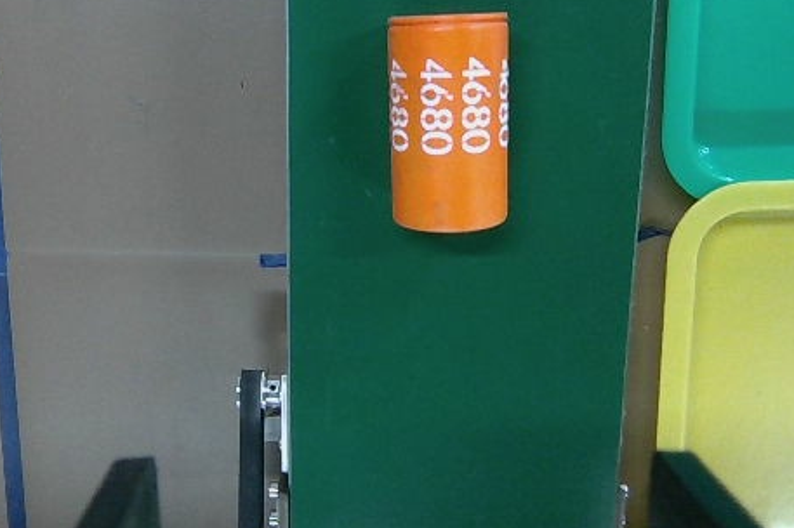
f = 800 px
For my lab report, what is the width of the cylinder? I need it in cm. Return JSON. -> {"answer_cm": 4.5}
distance from camera to the cylinder? I need it in cm. Return JSON. -> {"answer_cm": 29.3}
Length of the cylinder (longest side)? I need it in cm. Return JSON. -> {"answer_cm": 8.3}
what depth is the yellow tray at
I need it in cm. Return JSON. -> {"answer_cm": 41.4}
